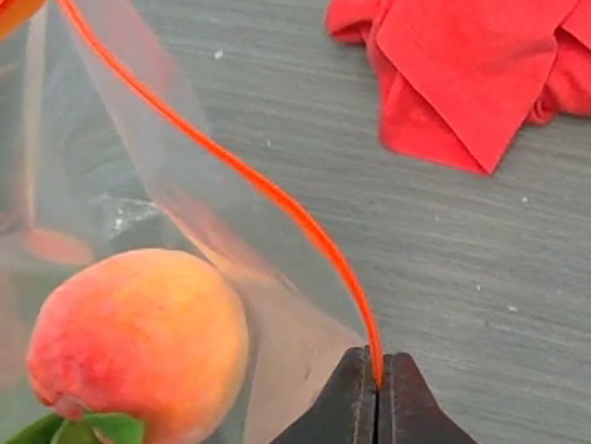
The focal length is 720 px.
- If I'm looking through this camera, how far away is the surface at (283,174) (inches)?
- 16.9 in
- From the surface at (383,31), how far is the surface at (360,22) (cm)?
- 5.1 cm
